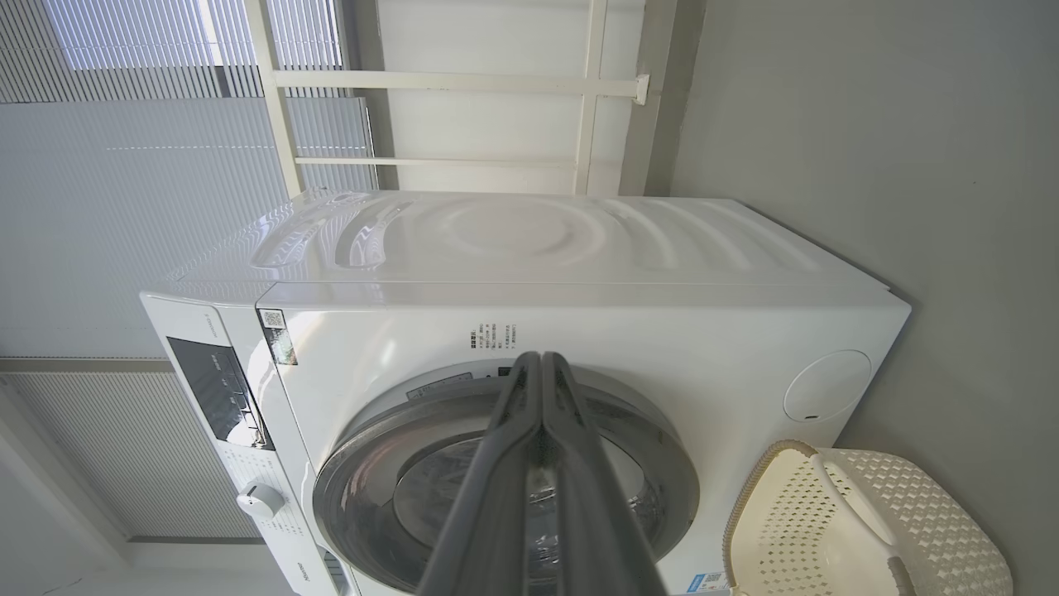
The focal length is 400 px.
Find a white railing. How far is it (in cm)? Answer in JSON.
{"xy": [593, 88], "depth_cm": 101.4}
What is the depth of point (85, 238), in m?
1.146
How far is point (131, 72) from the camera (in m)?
0.966
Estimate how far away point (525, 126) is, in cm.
110.1
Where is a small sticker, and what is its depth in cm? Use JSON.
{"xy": [274, 324], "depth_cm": 36.7}
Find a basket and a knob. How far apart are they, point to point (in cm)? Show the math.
Basket: pixel (847, 553), depth: about 52.3 cm
Knob: pixel (259, 499), depth: about 46.2 cm
Difference across the image: about 75.3 cm
Depth difference = 52.3 - 46.2 = 6.1 cm
Straight-line distance = sqrt(difference across the image^2 + depth difference^2) = sqrt(75.3^2 + 6.1^2) = 75.5 cm
